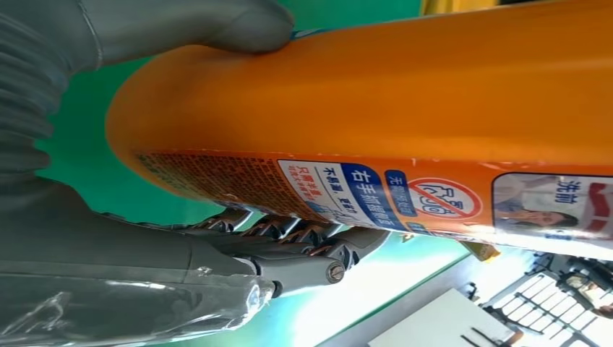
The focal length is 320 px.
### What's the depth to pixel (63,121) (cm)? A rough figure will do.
18 centimeters

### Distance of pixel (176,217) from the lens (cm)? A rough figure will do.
25 centimeters

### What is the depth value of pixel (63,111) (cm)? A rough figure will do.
18 centimeters

